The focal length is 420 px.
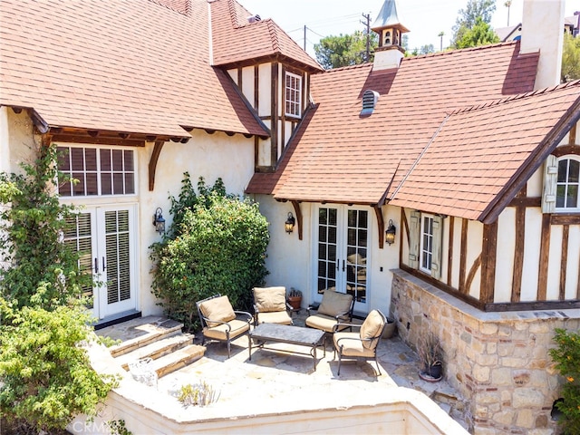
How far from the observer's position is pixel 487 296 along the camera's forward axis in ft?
23.1

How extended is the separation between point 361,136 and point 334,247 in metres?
3.24

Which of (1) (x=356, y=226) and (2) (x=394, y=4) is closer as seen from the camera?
(1) (x=356, y=226)

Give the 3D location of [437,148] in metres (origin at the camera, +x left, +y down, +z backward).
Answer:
(-3.40, -1.60, -9.59)

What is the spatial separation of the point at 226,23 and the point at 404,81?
6.33m

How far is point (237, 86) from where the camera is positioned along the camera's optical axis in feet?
42.3

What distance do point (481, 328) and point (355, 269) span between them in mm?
4251

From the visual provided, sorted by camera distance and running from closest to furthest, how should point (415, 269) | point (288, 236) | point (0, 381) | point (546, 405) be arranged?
1. point (0, 381)
2. point (546, 405)
3. point (415, 269)
4. point (288, 236)

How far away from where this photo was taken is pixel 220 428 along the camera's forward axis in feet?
16.3

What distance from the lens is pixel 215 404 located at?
20.1 feet

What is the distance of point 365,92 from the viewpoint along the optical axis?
40.6 feet

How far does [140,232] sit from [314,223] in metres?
4.52

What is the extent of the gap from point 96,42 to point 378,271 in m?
8.85

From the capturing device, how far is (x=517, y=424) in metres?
7.23

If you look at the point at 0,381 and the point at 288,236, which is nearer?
the point at 0,381

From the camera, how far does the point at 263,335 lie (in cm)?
843

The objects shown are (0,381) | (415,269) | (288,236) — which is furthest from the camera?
(288,236)

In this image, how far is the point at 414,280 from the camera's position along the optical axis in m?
9.12

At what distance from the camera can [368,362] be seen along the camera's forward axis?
28.0 feet

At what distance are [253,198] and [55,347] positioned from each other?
24.6 feet

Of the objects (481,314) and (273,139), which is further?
(273,139)

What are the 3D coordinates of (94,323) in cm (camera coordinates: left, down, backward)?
(407, 220, -866)

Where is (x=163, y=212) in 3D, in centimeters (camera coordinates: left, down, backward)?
(302, -12, -991)
